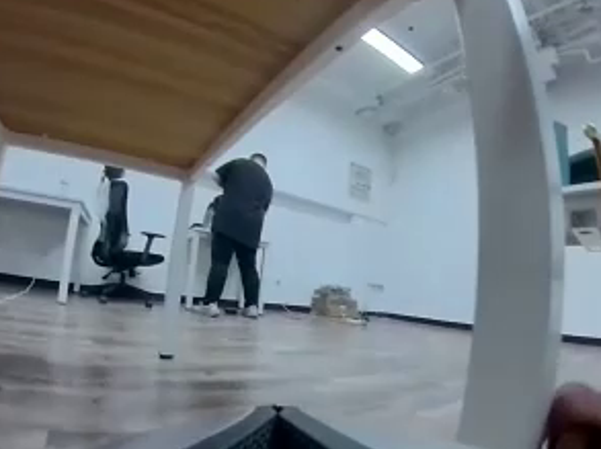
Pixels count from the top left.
The depth at the cloth seen at (247, 185) is 9 feet.
Measured in 3D, the distance from the desk leg seen at (169, 335) to the cloth seen at (247, 185) is 6 feet.
